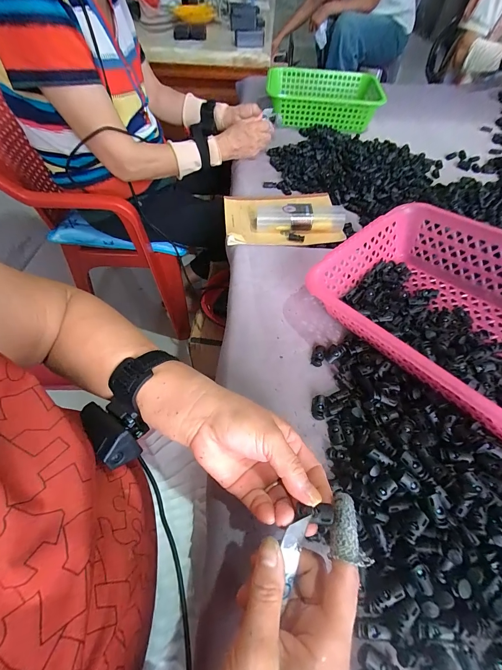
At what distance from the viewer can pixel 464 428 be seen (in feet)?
0.954

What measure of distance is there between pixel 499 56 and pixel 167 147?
1.098 m

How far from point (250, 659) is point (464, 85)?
1589 millimetres

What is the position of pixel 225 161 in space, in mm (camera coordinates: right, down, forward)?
(-59, -407, 695)

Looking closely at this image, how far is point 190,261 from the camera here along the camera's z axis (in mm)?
925

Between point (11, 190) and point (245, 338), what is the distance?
594 mm

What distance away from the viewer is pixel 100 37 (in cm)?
56.4

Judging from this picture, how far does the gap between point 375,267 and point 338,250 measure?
7.6cm

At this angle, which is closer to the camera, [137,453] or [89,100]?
[137,453]

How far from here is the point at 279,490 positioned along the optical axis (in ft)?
0.848

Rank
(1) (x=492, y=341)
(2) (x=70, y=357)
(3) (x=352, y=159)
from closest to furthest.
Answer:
(2) (x=70, y=357)
(1) (x=492, y=341)
(3) (x=352, y=159)

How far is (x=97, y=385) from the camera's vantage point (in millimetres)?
283

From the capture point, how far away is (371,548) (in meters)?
0.264

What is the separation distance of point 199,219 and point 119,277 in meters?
0.620

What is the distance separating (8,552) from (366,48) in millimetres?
2436

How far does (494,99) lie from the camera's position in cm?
94.8

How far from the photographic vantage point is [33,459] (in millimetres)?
182

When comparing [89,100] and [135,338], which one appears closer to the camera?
[135,338]

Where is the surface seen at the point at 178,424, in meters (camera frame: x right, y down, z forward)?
(-0.062, 0.076, 0.252)

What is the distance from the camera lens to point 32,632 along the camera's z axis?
15.7 centimetres

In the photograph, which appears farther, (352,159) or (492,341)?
(352,159)

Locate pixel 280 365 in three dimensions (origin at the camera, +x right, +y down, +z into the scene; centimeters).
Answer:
(3.8, 3.9, 37.9)

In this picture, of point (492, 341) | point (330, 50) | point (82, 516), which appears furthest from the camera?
point (330, 50)
